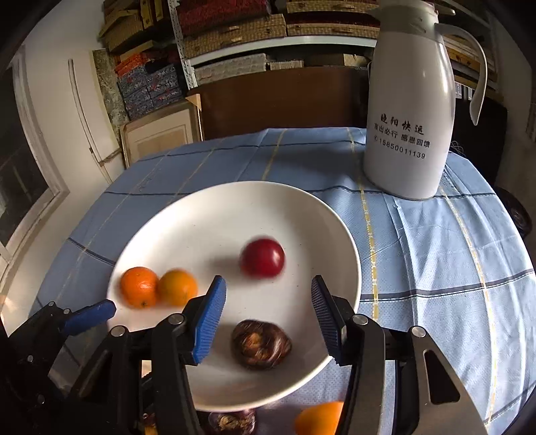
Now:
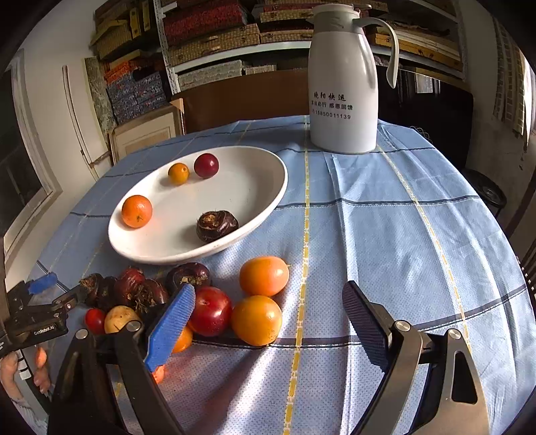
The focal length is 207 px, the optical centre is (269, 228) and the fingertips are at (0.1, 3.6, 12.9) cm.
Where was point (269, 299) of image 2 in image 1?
out of view
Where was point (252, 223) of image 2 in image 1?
[315, 370]
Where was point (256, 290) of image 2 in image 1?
out of view
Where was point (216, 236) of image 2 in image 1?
[264, 368]
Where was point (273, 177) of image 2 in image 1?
[337, 251]
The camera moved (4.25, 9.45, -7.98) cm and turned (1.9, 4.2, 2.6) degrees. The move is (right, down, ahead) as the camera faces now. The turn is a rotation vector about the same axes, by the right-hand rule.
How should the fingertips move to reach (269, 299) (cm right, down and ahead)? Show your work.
Match in image 1: out of view, so can't triangulate
Depth by eye: about 13.9 cm
Right of the camera: about 0.0 cm
Down from the camera: about 5.0 cm
Offset = (right, down, depth) - fingertips = (0.0, 5.0, 13.9) - (0.1, 3.6, 12.9) = (-0.1, 1.4, 1.0) cm
Would closing now pinch that exact spot? maybe
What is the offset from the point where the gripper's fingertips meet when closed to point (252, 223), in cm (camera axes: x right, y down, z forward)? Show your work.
Match in image 1: (315, 370)
Lens distortion: too large to triangulate
Depth by eye: about 18.3 cm
Right of the camera = (x - centre x) * depth / focal length = (252 - 269) * 18.3 / 207 = -1.5 cm
Down from the camera = (y - centre y) * depth / focal length = (223 - 228) * 18.3 / 207 = -0.4 cm
Offset = (right, down, depth) - fingertips = (-1.5, -0.4, 18.3) - (0.1, 3.6, 12.9) = (-1.6, -4.0, 5.4) cm
Would closing now pinch that exact spot? no
